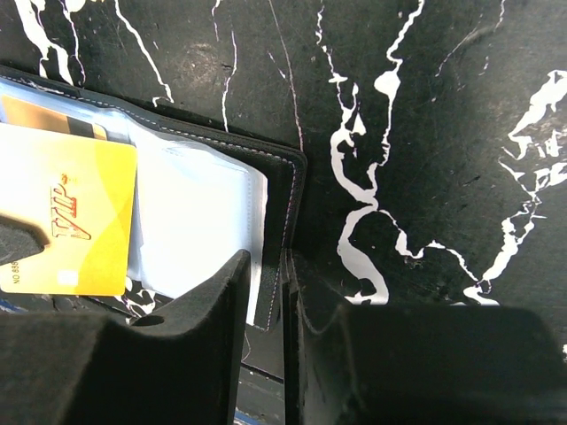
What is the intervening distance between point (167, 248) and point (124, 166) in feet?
0.14

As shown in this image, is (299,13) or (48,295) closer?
(299,13)

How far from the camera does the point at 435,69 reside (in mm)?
95

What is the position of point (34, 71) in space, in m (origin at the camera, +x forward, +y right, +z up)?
(0.151, -0.109, 0.063)

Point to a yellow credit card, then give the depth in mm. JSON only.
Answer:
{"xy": [66, 220], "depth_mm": 151}

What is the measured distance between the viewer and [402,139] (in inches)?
4.27

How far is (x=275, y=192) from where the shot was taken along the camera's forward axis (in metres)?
0.14

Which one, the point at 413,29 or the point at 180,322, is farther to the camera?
the point at 413,29

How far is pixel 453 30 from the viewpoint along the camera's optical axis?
0.09 metres

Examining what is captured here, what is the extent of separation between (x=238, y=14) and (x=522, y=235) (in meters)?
0.11

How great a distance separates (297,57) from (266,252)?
3.16 inches

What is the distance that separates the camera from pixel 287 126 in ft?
0.40

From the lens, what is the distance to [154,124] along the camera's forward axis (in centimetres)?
13.8

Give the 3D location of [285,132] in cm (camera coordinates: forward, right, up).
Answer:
(12.2, 0.1, 2.9)

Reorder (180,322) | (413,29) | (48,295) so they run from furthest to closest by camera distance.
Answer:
(48,295) > (413,29) > (180,322)

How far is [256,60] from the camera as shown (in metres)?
0.11

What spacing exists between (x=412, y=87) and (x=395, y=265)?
0.07m

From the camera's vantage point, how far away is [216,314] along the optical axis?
0.256 feet
